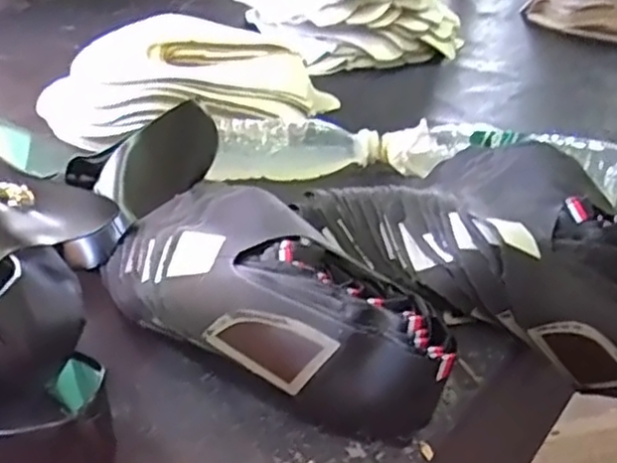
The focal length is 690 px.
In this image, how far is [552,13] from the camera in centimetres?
116.1

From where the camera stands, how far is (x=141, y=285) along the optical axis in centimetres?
48.6

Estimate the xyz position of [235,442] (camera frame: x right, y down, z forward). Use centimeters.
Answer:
(-4.3, 12.6, 41.6)

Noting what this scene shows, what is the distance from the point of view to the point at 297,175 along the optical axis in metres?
0.703

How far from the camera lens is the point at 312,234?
0.516 meters

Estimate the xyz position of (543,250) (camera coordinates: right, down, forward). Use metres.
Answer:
(0.170, 0.014, 0.498)

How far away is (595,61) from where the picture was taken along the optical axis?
102.5cm

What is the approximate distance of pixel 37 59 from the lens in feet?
3.384

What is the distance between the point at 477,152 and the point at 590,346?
0.204 m

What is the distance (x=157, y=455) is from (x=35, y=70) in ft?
2.478

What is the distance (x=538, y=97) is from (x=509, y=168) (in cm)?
44.8

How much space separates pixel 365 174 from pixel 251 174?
119 mm

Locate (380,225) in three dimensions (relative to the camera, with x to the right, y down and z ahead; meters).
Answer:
(0.057, -0.005, 0.553)

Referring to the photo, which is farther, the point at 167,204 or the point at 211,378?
the point at 167,204

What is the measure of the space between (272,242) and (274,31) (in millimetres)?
652

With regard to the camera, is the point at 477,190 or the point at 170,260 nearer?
the point at 170,260

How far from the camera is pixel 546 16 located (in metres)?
1.170

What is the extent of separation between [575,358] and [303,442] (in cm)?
20.8

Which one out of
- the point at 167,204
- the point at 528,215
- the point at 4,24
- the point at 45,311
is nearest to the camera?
the point at 45,311

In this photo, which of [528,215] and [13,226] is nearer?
[13,226]

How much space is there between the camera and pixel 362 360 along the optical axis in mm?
398

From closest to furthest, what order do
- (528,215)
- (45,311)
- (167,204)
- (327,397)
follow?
(45,311)
(327,397)
(528,215)
(167,204)

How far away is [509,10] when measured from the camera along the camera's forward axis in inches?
47.99
